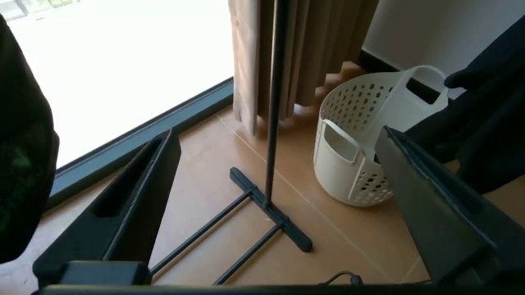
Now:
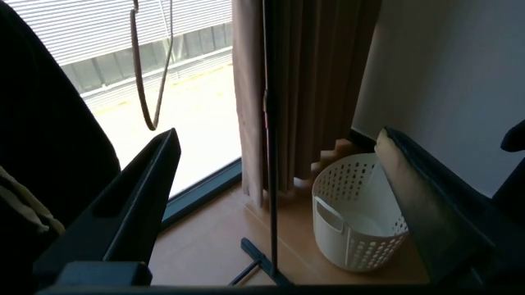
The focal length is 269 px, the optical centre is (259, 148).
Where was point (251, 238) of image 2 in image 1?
[241, 167]
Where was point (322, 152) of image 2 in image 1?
[328, 76]
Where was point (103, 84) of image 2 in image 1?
out of view
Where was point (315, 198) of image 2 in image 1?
[324, 122]
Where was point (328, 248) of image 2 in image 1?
[330, 180]
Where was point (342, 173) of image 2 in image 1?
[353, 96]
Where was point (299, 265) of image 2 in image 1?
[295, 198]
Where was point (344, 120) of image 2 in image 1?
[358, 35]
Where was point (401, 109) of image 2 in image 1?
[430, 22]
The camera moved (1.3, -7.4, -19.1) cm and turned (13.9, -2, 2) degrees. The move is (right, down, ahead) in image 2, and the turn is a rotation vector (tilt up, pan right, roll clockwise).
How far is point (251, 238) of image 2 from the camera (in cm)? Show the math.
Same point in image 1: (241, 167)
Lens distortion: small
Corrected for the turn = (241, 167) rotated by (-13.9, 2, -2) degrees = (252, 235)
Parallax in y = 235 - 238 = -3 px, too small to triangulate
Depth by eye ≈ 122.2 cm
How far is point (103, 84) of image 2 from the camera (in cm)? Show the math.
Same point in image 1: out of view, so can't triangulate
Depth by eye ≈ 94.2 cm
